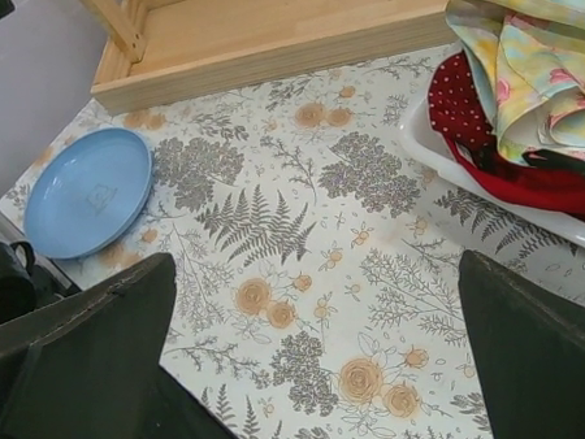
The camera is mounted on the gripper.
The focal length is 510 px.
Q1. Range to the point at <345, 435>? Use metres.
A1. 0.453

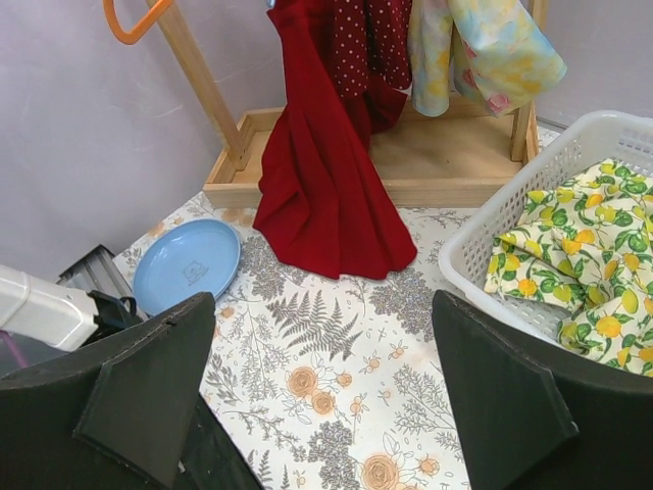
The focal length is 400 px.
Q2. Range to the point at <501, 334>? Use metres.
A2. 0.099

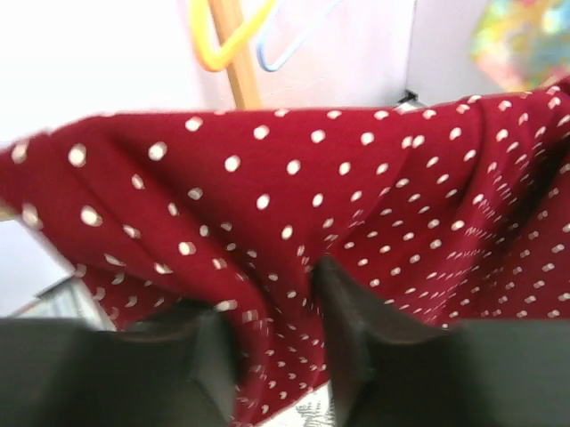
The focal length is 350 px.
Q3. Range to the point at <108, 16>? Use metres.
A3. 0.408

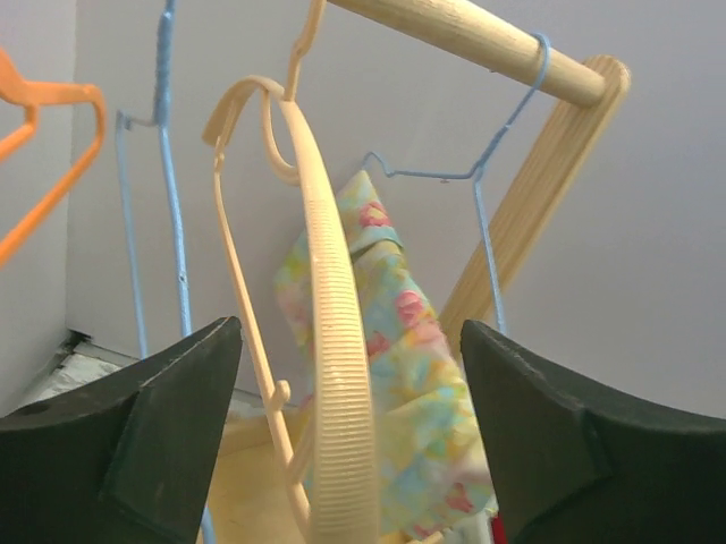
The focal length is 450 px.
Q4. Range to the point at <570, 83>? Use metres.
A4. 0.328

